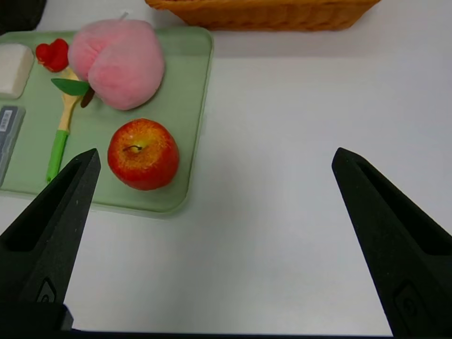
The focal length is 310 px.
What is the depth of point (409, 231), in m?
0.09
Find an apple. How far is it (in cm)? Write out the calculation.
Position in the image: (143, 153)
Edges: (109, 143), (178, 166)
Size in the image = sqrt((178 - 109)^2 + (166 - 143)^2) = 73 px
Real size: about 7.9 cm
Depth = focal length * real size / size in the image = 310 * 7.9 / 73 = 33.5 cm
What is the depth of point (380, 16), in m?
0.40
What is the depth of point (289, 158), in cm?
36.1
